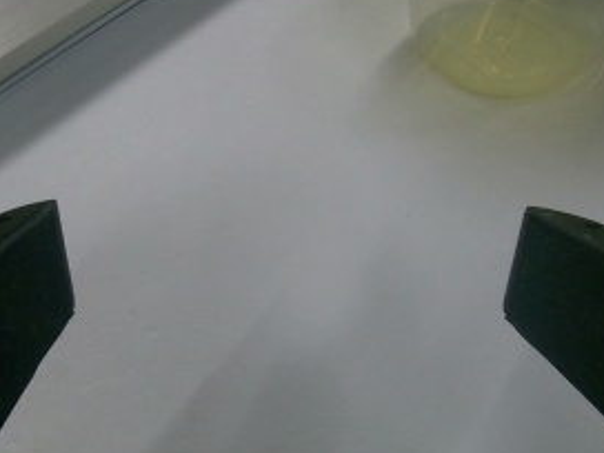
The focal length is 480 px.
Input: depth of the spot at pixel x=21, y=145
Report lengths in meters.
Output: Estimated at 0.196 m.
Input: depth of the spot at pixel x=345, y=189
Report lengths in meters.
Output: Estimated at 0.182 m.
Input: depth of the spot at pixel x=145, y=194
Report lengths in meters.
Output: Estimated at 0.180 m.
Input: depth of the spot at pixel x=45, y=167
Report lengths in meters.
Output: Estimated at 0.188 m.
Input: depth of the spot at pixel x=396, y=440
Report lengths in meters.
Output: Estimated at 0.131 m.
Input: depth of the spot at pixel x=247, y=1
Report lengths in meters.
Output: Estimated at 0.254 m.
